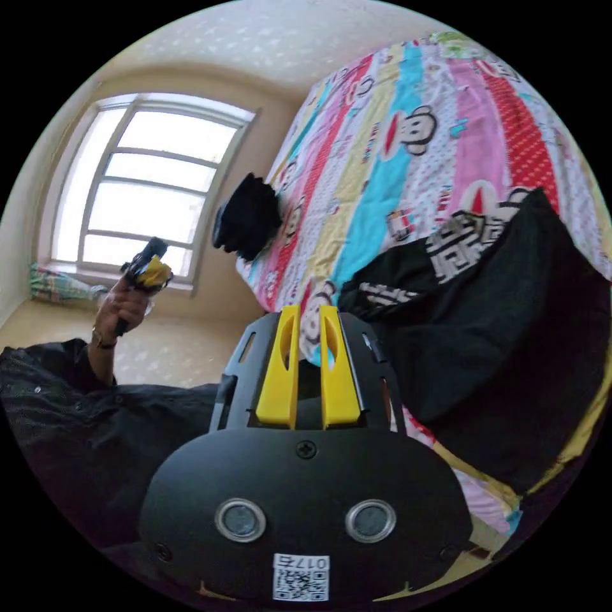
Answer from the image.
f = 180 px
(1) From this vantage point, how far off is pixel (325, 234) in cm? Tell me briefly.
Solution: Maybe 48.6 centimetres.
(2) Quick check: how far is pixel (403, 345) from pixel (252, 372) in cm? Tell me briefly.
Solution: Straight line: 26.1 centimetres.
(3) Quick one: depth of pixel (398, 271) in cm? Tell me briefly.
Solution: Depth: 29.3 centimetres.
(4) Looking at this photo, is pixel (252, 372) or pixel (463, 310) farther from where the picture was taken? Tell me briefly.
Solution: Farther: pixel (463, 310)
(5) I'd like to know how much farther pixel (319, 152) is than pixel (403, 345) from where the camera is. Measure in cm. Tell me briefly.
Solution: Around 28.9 centimetres deeper.
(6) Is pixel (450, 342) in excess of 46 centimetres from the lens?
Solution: Nope
